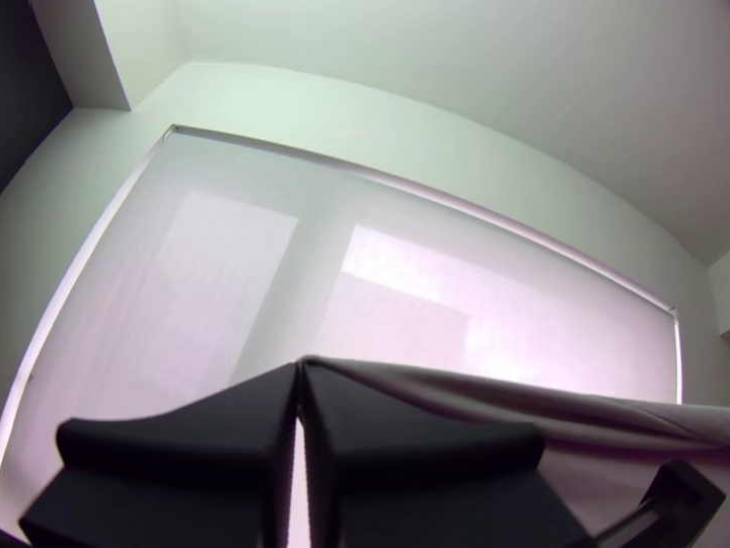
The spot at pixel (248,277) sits 73.7 centimeters from the camera.
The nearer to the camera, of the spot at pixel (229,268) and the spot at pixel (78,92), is the spot at pixel (229,268).
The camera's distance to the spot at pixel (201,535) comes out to 2.8 centimeters.
